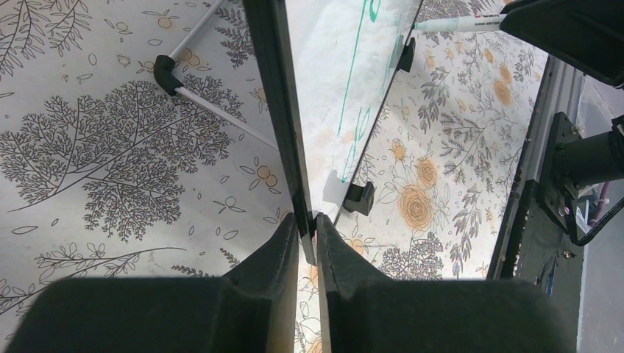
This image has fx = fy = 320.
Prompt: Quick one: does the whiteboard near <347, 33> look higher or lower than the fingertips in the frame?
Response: The whiteboard near <347, 33> is higher in the frame.

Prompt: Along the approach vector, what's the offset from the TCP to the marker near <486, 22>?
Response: The fingertips would come level with the marker near <486, 22> after a forward move of 13.6 cm.

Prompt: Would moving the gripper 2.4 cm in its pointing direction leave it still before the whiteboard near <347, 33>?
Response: Nope.

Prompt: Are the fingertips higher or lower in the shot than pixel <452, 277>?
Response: The fingertips are higher in the shot.

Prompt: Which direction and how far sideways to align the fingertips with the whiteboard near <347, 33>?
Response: The TCP must translate sideways to align with the whiteboard near <347, 33>, by 1.2 cm to the right.

